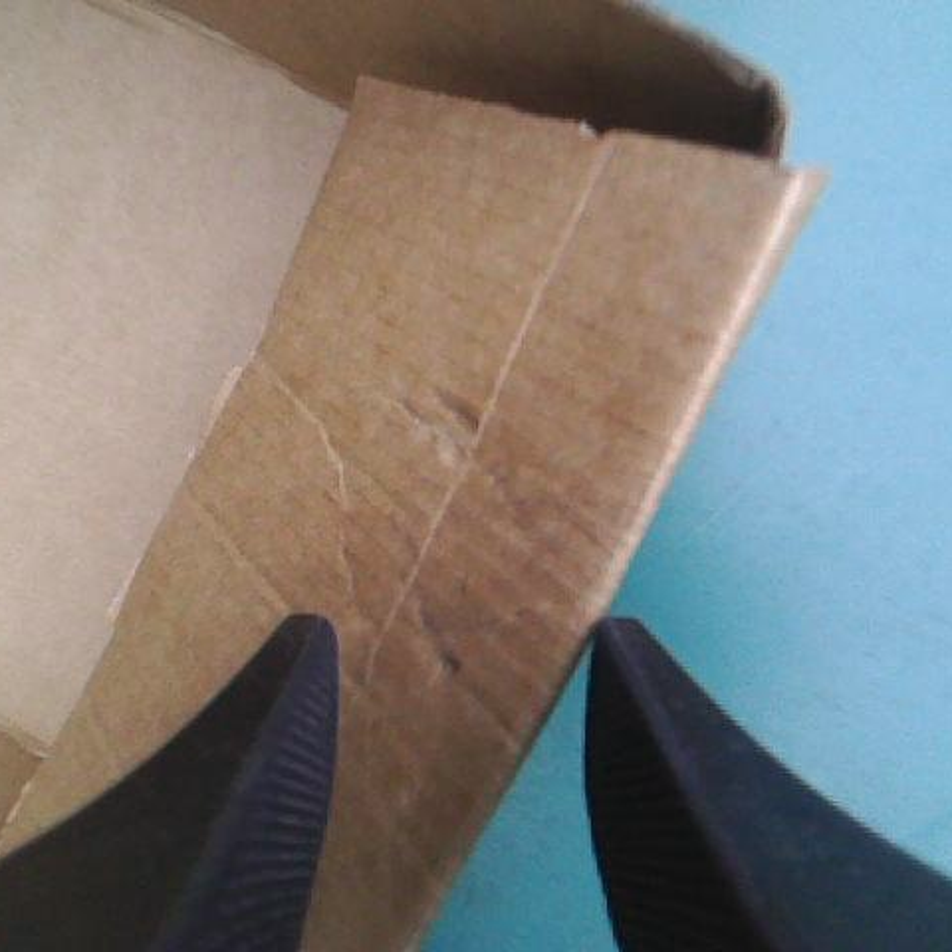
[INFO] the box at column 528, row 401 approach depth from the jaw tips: 24 millimetres
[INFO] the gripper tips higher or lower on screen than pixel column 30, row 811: higher
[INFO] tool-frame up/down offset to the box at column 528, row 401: up by 29 millimetres
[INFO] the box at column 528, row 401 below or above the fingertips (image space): above
